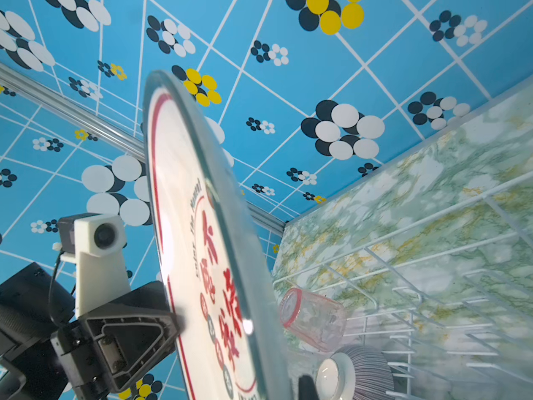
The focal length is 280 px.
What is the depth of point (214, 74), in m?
0.576
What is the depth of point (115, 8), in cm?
51.8
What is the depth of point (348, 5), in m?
0.411
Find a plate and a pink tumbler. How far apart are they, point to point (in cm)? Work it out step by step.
Plate: at (216, 278), depth ≈ 13.9 cm
Pink tumbler: at (312, 315), depth ≈ 44.7 cm
Difference across the image ≈ 12.9 cm
Depth difference = 44.7 − 13.9 = 30.8 cm
Distance = √(difference across the image² + depth difference²) = √(12.9² + 30.8²) = 33.4 cm
